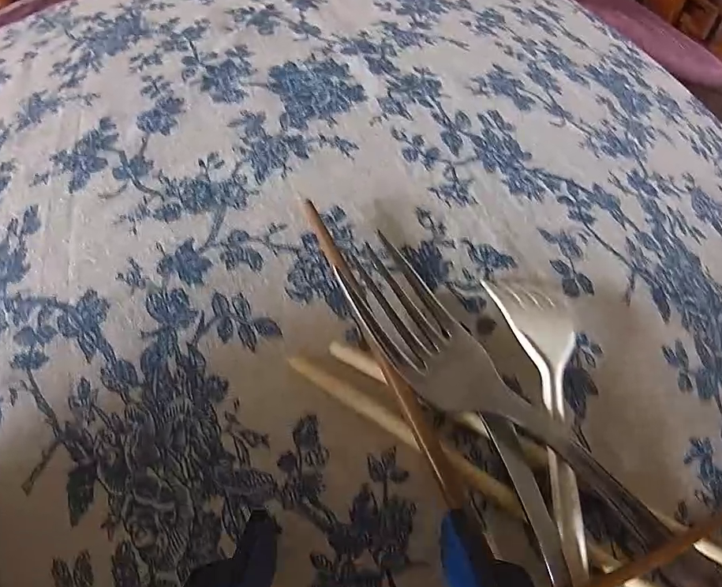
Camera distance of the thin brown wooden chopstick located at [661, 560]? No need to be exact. roughly 116 mm
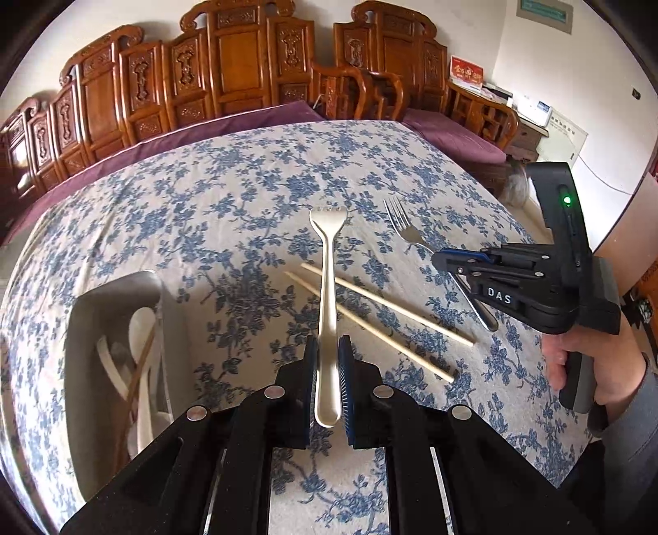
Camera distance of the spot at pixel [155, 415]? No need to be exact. roughly 146 mm
